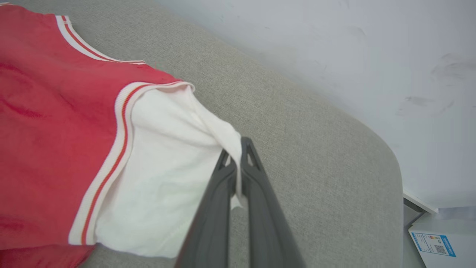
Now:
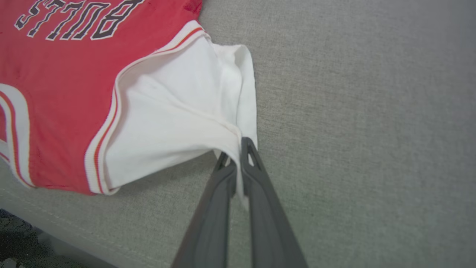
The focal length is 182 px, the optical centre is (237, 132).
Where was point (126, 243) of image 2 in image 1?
out of view
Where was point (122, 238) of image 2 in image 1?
out of view
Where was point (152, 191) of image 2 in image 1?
out of view
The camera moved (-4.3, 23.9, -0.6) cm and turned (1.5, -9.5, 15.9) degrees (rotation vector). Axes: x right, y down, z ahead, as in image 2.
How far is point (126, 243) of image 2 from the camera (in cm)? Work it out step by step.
Same point in image 1: out of view, so can't triangulate
Depth by eye ≈ 12.6 cm
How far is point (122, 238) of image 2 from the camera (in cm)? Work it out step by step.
Same point in image 1: out of view, so can't triangulate
Depth by eye ≈ 12.6 cm
